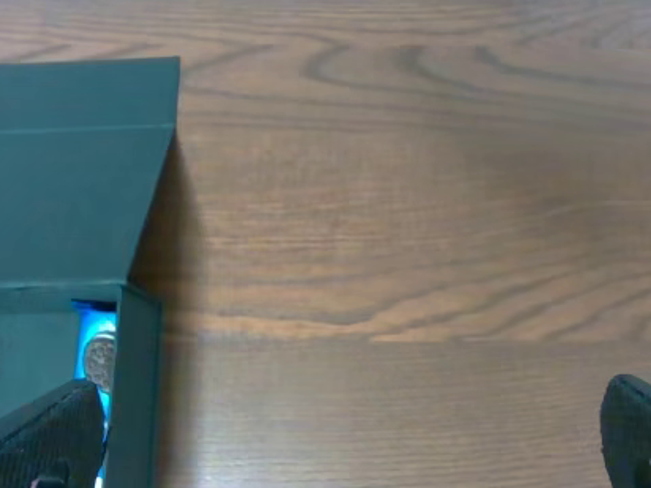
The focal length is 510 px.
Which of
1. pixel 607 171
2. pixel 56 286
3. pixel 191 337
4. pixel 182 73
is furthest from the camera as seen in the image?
pixel 182 73

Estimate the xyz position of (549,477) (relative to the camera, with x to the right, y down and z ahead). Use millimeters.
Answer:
(169, 176, 384)

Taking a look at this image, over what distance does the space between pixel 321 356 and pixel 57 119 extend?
32.9 centimetres

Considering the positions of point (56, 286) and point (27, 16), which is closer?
point (56, 286)

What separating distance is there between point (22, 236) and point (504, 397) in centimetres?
38.8

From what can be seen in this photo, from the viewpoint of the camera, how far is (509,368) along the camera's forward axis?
16.06 inches

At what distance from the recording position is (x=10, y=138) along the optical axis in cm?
47.5

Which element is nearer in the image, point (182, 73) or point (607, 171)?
point (607, 171)

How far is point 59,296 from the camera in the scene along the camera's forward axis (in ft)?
1.242

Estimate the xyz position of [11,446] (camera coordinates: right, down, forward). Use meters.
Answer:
(-0.046, 0.030, 0.078)

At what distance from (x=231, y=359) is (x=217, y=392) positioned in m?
0.027

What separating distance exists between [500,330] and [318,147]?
22.5cm

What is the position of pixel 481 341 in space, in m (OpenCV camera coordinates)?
(0.127, 0.079, 0.415)

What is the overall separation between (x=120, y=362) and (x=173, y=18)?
351 mm

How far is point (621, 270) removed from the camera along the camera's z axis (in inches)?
16.88

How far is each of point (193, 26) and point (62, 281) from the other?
295 millimetres

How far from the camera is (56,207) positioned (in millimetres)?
408

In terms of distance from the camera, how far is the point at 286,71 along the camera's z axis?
495 mm

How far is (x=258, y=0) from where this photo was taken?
52.2 cm

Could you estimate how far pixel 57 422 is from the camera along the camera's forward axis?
3.45 inches

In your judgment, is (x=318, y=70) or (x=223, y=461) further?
(x=318, y=70)

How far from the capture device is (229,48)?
505mm

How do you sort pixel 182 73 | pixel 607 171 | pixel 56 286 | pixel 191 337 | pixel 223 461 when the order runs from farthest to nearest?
pixel 182 73
pixel 607 171
pixel 191 337
pixel 223 461
pixel 56 286
